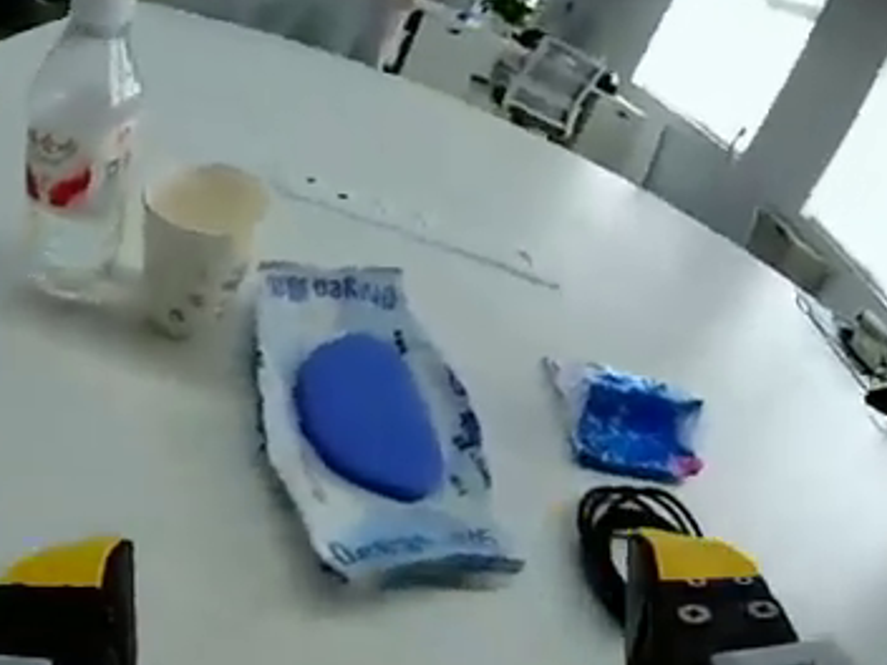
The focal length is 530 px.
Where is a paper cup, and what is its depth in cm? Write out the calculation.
Location: (205, 212)
Opposite edges: (206, 167), (206, 326)
Apparent size = 326 - 167 = 159 px
True size ~ 8.7 cm
Depth = focal length * true size / apparent size = 530 * 8.7 / 159 = 29.0 cm
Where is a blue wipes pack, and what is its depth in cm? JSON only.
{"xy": [369, 421], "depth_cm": 27.7}
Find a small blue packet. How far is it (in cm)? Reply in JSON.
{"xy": [631, 426], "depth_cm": 36.3}
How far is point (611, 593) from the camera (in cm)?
24.3
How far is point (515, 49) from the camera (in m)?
2.895
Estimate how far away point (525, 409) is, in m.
0.351
